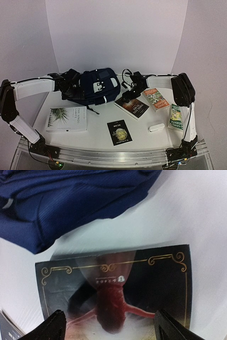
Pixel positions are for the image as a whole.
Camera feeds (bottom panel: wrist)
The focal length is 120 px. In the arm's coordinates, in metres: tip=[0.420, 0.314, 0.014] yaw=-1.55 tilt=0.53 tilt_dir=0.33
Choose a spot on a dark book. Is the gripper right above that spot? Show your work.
Dark book: pixel (117, 290)
Where the gripper would land: (114, 313)
Error right in the image ≈ 0.002 m
Error up in the image ≈ 0.022 m
Image right, in the arm's axes = (cos(yaw), sin(yaw)) = (cos(-1.55), sin(-1.55)) = (0.021, -1.000)
Image up, in the arm's axes = (-sin(yaw), cos(yaw)) = (1.000, 0.021)
Move = error right * image right + error up * image up = 0.002 * (0.021, -1.000) + 0.022 * (1.000, 0.021) = (0.022, -0.002) m
New position = tip + move = (0.420, 0.314) + (0.022, -0.002) = (0.442, 0.312) m
Distance to move = sqrt(0.022^2 + (-0.002)^2) = 0.022 m
Lined up (within 0.02 m)? 0.022 >= 0.02, so no
